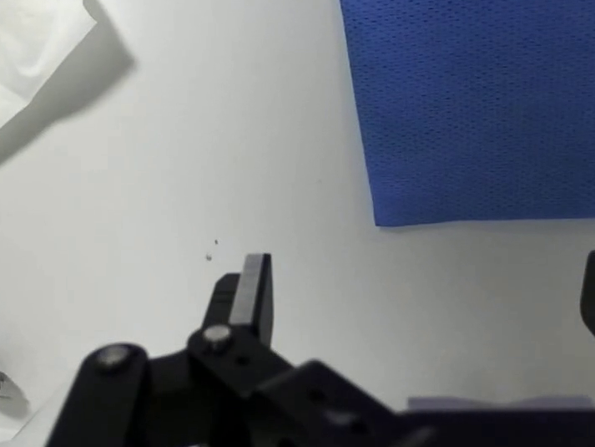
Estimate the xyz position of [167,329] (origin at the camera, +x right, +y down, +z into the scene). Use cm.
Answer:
(-11.4, 9.2, 50.8)

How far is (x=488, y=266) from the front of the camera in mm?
385

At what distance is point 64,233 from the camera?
47.6cm

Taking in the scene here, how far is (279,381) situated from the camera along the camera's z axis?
0.316 ft

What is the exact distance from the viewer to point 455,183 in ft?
1.154

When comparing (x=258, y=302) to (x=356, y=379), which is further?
(x=356, y=379)

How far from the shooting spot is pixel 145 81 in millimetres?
377

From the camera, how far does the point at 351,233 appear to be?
400mm

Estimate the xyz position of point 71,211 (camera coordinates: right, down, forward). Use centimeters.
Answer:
(-18.0, -1.0, 46.0)

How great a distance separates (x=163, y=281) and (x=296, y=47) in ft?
0.765

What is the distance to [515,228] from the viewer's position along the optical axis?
0.364 metres

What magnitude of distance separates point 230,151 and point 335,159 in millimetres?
73

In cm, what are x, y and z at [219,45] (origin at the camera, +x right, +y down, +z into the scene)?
(-4.8, -11.0, 35.0)

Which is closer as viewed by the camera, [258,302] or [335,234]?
[258,302]

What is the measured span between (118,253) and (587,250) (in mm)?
349

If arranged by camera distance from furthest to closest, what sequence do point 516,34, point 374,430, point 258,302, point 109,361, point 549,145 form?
point 549,145
point 516,34
point 258,302
point 109,361
point 374,430

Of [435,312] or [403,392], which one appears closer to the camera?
[435,312]

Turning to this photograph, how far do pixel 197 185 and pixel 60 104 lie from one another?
0.364 feet

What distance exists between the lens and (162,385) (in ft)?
0.371

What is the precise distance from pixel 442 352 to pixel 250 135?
0.220m

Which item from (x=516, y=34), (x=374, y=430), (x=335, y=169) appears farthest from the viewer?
(x=335, y=169)

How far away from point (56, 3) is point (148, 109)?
0.274 ft

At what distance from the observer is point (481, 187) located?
0.349 metres
